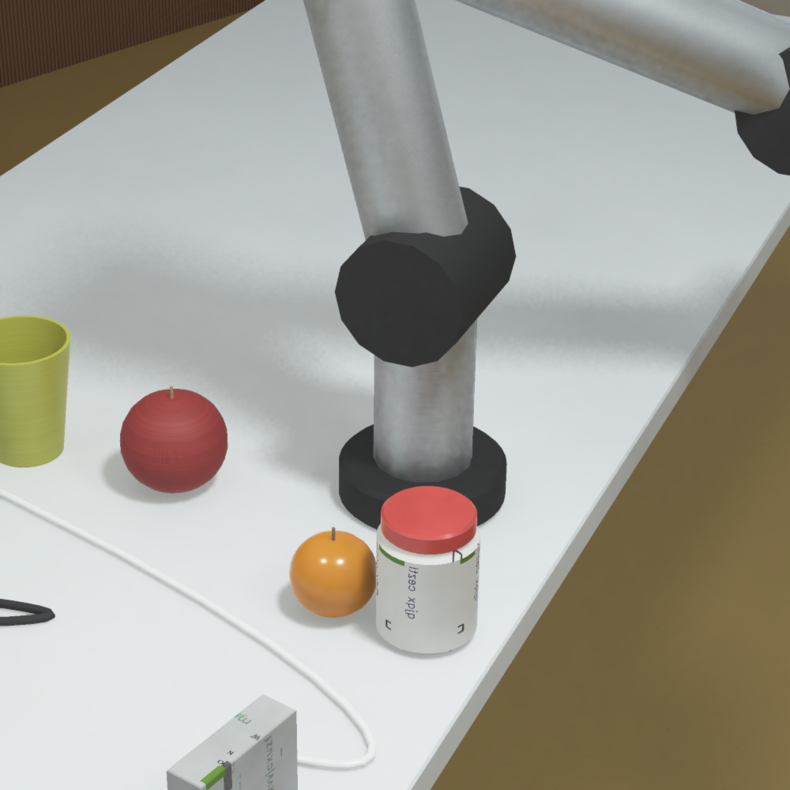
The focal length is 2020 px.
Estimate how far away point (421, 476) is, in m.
1.523
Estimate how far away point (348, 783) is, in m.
1.283
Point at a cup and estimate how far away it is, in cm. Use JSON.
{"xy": [32, 389], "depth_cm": 155.8}
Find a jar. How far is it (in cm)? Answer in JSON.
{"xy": [427, 570], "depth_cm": 135.6}
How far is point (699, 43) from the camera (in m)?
1.438
